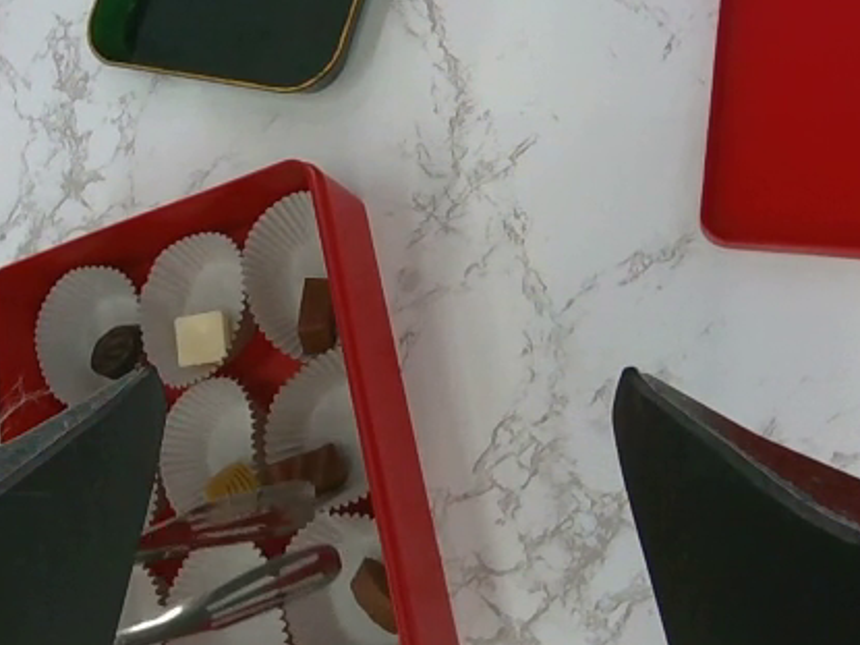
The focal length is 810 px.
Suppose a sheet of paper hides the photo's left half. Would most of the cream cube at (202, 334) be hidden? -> Yes
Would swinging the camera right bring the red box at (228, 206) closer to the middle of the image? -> No
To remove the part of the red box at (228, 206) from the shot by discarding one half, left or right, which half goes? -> Left
